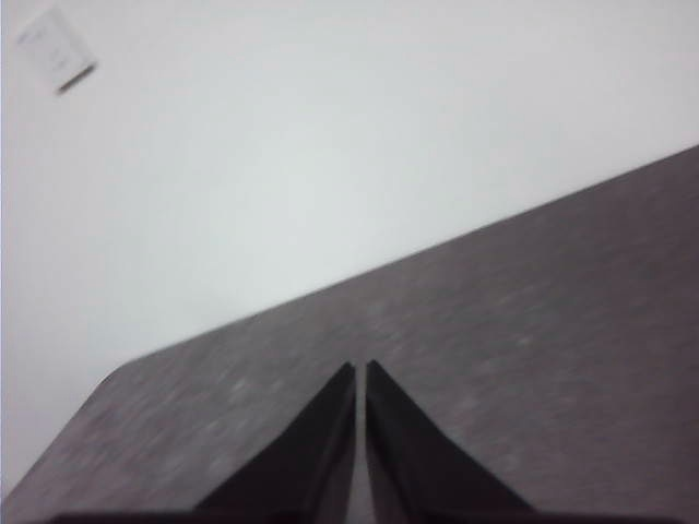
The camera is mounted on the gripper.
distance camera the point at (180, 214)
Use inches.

32.3

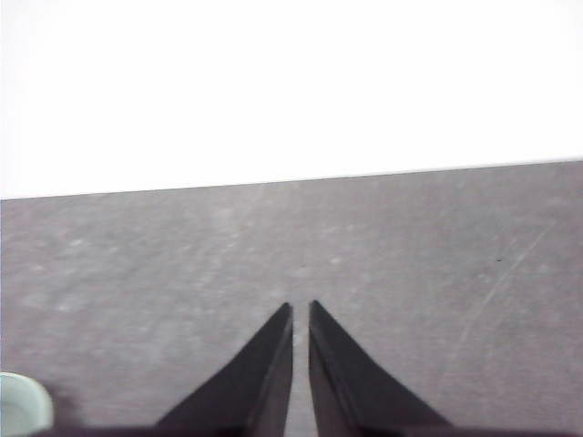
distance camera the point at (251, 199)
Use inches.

28.0

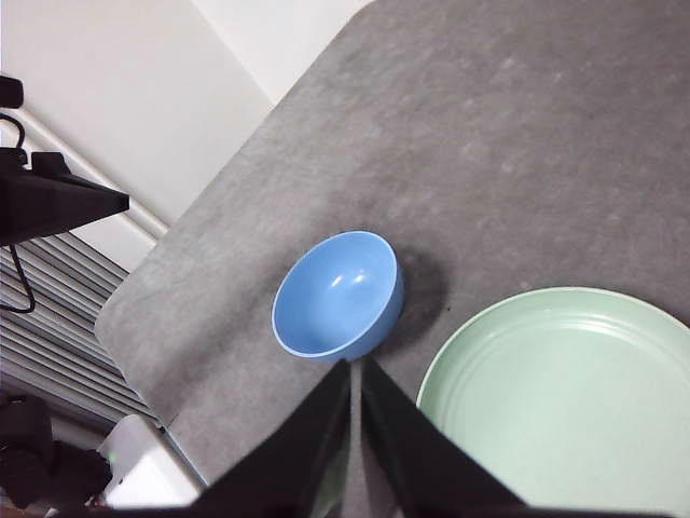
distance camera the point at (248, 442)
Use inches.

18.3

